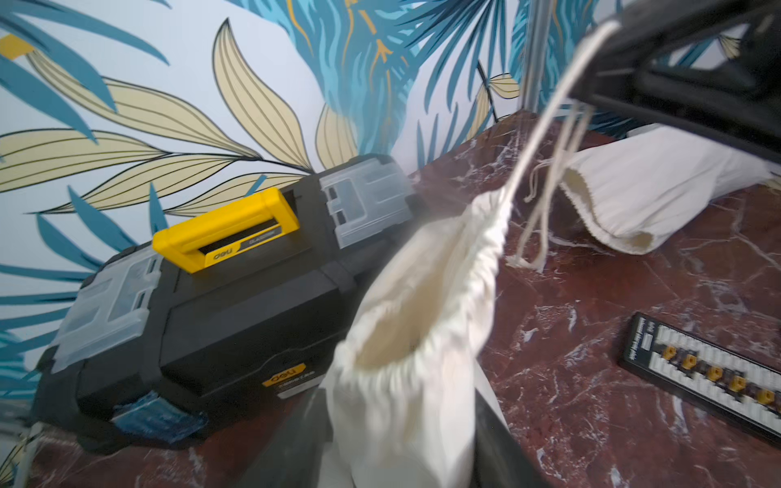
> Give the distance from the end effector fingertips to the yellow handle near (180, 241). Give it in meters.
Roughly 0.260 meters.
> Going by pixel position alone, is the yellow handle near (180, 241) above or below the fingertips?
In the image, the yellow handle near (180, 241) is above the fingertips.
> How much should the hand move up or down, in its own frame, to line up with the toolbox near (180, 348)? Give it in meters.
The gripper's vertical error to the toolbox near (180, 348), expressed in its own frame, is 0.100 meters down.
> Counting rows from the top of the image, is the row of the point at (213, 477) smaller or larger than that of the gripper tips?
The row number is larger for the point at (213, 477).
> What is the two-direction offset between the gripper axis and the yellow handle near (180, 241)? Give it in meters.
Move the gripper 0.197 meters left and 0.026 meters down.
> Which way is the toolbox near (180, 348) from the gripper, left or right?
Hmm, left.
